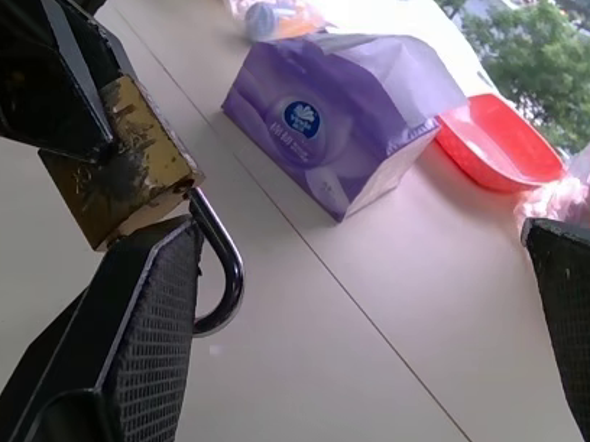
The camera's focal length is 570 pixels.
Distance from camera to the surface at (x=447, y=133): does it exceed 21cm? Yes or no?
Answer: Yes.
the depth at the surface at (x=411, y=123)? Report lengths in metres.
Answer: 0.332m.
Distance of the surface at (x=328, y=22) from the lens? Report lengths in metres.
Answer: 0.501m.
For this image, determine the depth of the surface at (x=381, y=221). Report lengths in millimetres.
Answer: 422mm.
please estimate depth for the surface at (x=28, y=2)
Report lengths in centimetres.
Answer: 10.0cm.
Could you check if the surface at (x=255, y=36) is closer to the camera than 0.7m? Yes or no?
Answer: Yes.
